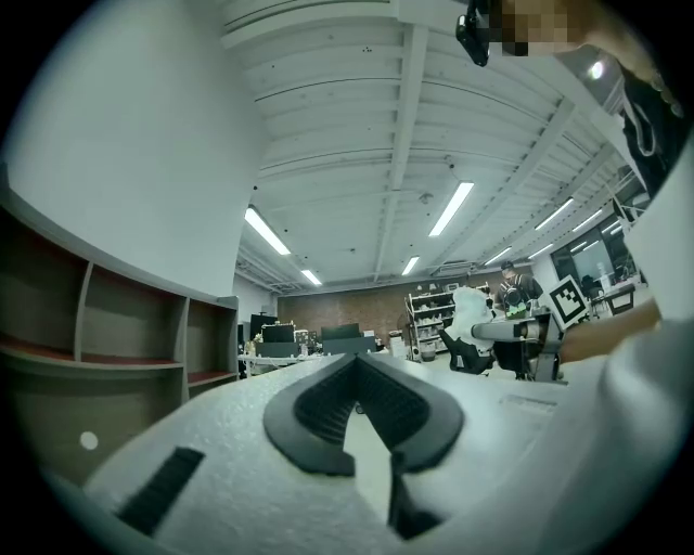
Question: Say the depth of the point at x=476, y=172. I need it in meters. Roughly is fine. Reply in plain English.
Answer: About 1.8 meters from the camera.

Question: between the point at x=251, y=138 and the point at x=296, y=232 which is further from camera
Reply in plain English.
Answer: The point at x=296, y=232 is farther.

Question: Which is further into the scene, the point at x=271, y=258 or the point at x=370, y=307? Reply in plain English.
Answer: The point at x=370, y=307 is the farther one.

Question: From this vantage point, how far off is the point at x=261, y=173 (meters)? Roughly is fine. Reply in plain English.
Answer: 1.6 meters or so.

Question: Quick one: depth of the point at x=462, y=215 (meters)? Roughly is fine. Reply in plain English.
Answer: The depth is 2.7 meters.

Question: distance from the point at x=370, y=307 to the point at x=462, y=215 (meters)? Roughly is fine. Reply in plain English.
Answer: That's roughly 3.4 meters.

